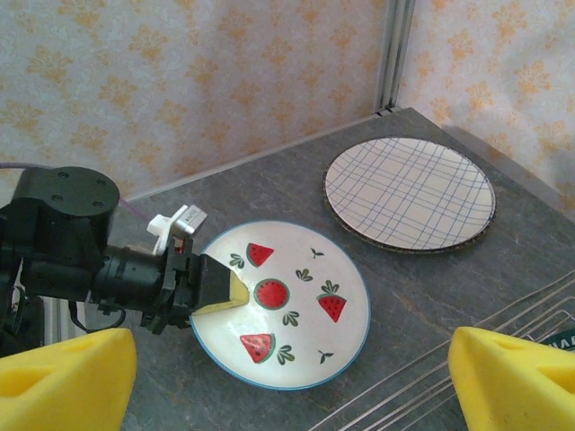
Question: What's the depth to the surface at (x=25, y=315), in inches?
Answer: 18.3in

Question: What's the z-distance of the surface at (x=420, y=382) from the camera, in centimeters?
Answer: 39.2cm

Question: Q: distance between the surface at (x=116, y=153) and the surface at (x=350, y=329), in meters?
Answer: 0.516m

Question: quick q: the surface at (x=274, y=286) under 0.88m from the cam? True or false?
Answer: True

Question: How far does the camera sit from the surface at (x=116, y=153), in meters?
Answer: 0.636m

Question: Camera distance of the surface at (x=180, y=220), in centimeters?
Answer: 38.5cm

